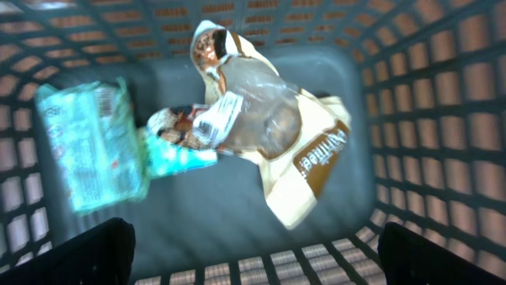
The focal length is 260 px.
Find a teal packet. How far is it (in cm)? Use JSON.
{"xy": [84, 111], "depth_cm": 23.2}
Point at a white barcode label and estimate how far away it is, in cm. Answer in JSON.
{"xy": [213, 123], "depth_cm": 22.0}
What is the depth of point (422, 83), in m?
0.224
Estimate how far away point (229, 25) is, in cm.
22.8
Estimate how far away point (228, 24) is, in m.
0.227
